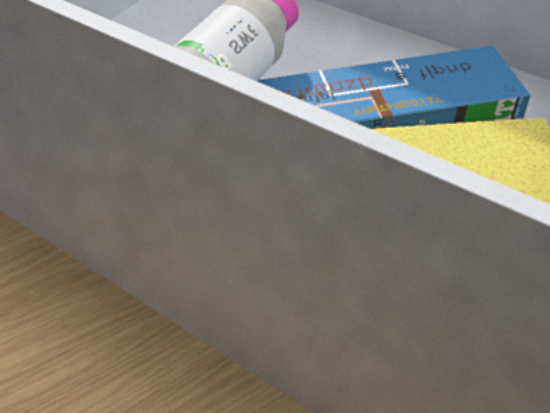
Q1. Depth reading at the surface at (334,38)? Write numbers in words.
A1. fifty-four centimetres

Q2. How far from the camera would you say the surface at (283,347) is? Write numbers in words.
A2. thirty-three centimetres

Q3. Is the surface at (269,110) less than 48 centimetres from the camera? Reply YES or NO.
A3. YES

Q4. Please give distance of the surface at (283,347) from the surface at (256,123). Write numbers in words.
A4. twelve centimetres

